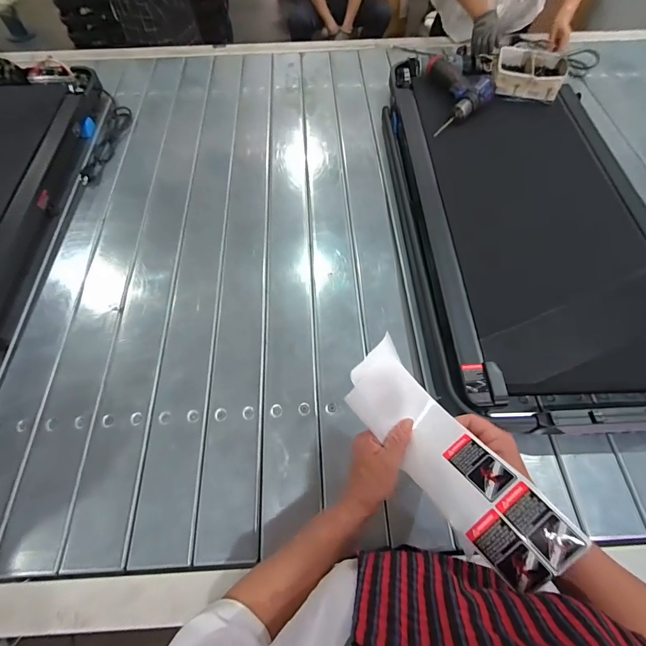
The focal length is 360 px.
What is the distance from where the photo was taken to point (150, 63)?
4.409 ft

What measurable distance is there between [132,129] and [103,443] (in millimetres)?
958

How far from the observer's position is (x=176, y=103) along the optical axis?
1190 mm

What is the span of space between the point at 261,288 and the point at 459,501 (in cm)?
58.0

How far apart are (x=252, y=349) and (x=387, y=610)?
52.9cm

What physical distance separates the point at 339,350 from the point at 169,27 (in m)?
1.58

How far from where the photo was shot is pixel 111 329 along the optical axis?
756mm

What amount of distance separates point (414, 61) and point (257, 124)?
50.6 cm

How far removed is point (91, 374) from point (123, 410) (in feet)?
0.35

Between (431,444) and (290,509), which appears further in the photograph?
(290,509)

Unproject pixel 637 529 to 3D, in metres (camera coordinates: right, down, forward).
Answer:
(0.494, 0.325, 0.573)

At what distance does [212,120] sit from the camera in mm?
1124

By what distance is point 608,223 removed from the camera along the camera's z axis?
778mm

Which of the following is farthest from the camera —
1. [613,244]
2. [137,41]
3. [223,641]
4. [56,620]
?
[137,41]

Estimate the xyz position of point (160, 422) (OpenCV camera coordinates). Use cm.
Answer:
(-29.3, 17.8, 65.7)

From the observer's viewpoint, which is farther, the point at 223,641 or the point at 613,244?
the point at 613,244

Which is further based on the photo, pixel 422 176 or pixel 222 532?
pixel 422 176

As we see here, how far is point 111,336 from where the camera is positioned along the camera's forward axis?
0.75 metres

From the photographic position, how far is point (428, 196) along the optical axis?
2.708 ft

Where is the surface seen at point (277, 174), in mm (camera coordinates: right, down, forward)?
(-124, -406, 996)

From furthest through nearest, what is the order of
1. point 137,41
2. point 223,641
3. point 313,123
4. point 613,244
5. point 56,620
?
1. point 137,41
2. point 313,123
3. point 613,244
4. point 56,620
5. point 223,641

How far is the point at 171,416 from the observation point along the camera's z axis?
2.168ft

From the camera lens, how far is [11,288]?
2.587 feet
